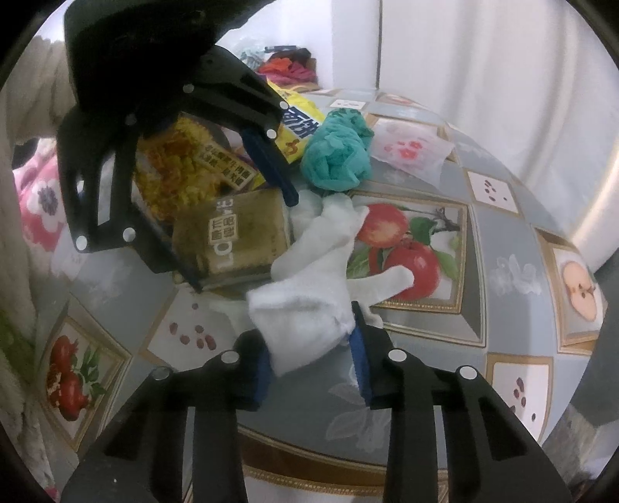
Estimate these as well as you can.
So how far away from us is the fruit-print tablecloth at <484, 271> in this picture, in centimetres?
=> It's roughly 12.5 cm from the lens.
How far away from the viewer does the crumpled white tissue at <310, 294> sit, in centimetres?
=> 10.0 cm or so.
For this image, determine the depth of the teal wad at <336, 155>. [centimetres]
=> The teal wad at <336, 155> sits about 15.5 cm away.
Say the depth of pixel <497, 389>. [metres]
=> I'd say 0.083 m.
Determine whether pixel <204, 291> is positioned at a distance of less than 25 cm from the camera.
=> Yes
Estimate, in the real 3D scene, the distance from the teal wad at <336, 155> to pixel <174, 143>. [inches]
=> They're about 5.2 in apart.
